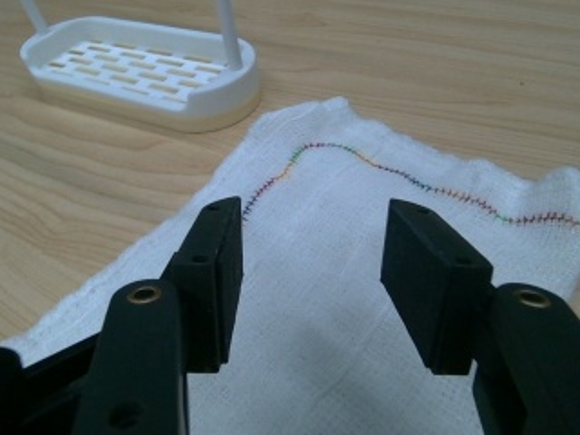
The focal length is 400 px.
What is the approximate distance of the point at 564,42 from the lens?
0.259 m

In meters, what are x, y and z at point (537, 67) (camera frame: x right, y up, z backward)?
(0.152, 0.092, -0.243)

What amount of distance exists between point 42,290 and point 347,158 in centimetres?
14.9

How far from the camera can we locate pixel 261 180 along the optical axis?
0.628 ft

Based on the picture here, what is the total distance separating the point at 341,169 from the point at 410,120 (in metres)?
0.056

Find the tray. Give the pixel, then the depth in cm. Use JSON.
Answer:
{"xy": [144, 73], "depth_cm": 24.4}

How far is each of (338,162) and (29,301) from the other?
14.9 cm

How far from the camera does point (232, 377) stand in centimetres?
13.3

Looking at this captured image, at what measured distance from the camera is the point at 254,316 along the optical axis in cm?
14.6

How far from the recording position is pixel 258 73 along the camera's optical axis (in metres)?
0.228

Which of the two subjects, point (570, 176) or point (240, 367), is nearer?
point (240, 367)

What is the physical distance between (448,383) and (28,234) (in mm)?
187

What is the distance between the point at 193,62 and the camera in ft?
0.816

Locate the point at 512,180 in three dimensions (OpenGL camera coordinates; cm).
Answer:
(10.0, 1.7, -17.9)

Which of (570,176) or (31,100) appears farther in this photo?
(31,100)

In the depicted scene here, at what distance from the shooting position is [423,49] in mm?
265

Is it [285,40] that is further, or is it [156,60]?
[285,40]

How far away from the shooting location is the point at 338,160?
0.646 ft

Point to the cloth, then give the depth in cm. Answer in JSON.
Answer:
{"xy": [319, 229], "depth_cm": 17.0}
